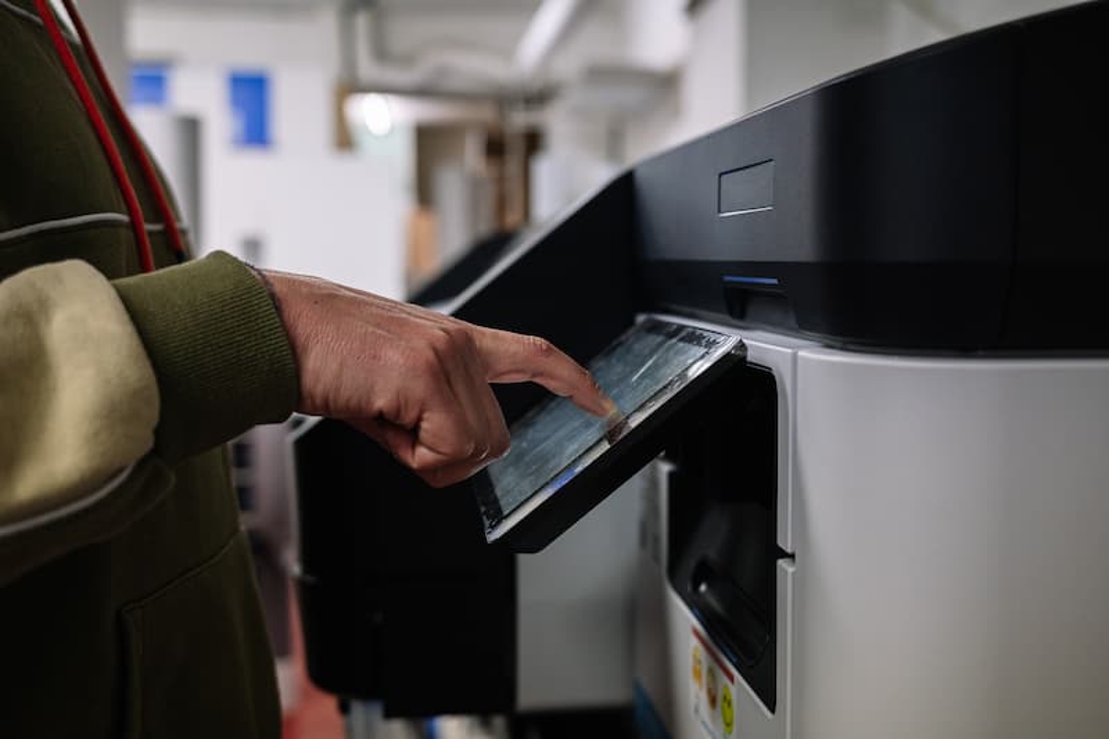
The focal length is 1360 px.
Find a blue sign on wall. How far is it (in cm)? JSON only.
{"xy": [250, 108], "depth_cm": 476.7}
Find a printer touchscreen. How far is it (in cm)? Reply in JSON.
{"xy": [591, 436], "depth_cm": 80.0}
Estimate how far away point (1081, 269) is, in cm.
68.5
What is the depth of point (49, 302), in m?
0.653
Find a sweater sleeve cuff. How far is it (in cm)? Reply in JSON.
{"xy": [212, 352], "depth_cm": 67.6}
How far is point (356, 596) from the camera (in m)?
1.017
